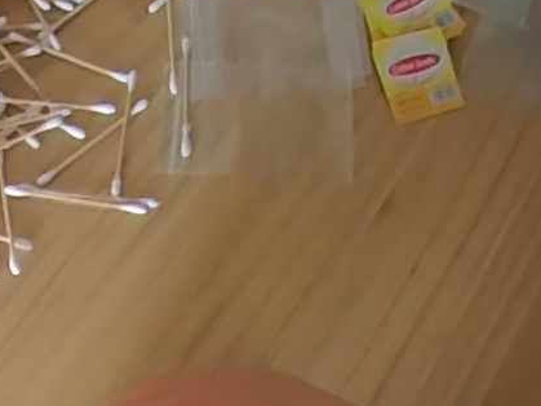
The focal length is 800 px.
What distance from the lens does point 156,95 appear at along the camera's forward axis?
0.424m

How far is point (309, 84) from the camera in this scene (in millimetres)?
432

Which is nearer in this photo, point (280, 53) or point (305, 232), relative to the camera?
point (305, 232)

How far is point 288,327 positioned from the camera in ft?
1.242

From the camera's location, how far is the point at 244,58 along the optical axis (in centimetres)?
43.9

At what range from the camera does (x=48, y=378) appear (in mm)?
364

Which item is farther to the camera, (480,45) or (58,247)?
(480,45)

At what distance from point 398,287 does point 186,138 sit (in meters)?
0.132

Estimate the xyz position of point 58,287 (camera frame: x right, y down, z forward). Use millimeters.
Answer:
(-102, 41, 380)

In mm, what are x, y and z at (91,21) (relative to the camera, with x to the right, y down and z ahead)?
(-101, -102, 440)

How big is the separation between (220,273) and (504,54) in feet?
0.675

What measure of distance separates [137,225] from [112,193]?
0.022 metres

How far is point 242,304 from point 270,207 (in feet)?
0.173

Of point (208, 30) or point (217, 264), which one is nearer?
point (217, 264)

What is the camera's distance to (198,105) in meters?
0.424

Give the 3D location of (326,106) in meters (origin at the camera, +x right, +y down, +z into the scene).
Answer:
(0.029, -0.051, 0.425)

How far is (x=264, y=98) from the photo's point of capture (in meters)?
0.429

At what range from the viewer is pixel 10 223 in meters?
0.387

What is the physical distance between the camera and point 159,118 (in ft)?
1.374

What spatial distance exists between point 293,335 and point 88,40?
0.197 metres

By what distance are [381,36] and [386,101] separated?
0.127ft
